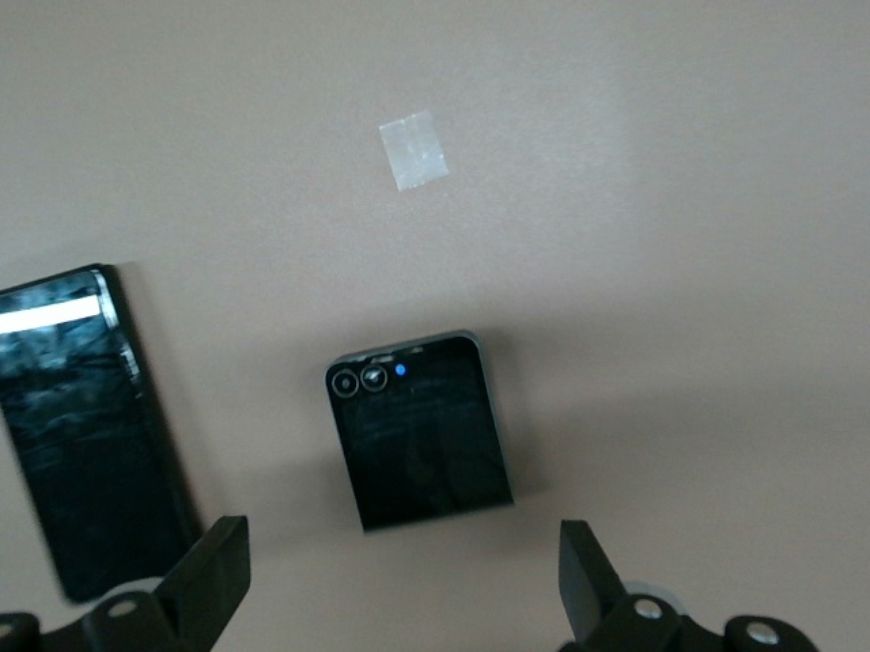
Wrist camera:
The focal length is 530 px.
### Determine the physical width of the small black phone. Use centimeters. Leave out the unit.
6.9

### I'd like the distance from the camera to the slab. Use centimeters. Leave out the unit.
24.7

